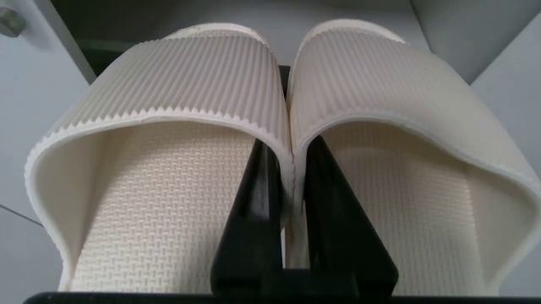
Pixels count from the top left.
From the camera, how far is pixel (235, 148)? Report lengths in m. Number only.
0.134
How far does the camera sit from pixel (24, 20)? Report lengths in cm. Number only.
16.5
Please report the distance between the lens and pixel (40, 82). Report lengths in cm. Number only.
20.9
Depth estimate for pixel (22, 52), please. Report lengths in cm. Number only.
18.7
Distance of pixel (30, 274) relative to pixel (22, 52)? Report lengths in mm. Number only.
781
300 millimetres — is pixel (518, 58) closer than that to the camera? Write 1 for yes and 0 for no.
1
